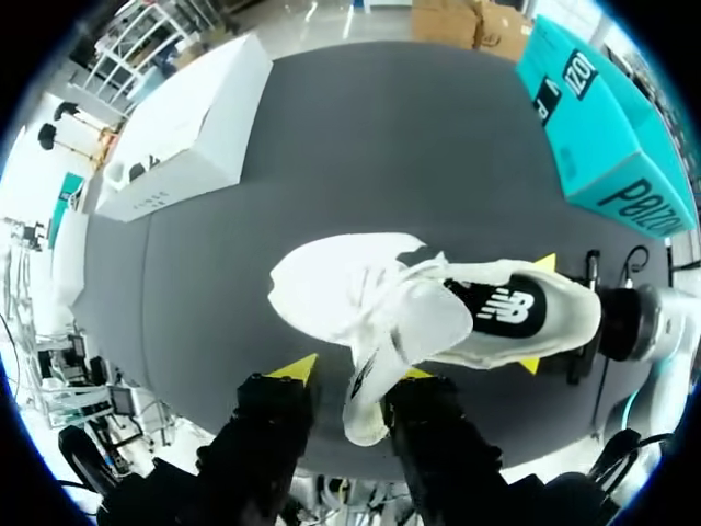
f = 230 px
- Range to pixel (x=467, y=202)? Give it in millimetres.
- 226mm
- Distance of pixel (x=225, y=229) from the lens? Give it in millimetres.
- 273mm
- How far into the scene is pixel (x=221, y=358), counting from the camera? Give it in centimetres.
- 25.9cm
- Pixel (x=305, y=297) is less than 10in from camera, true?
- yes
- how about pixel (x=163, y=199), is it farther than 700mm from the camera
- no
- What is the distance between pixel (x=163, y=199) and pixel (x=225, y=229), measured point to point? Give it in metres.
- 0.153m
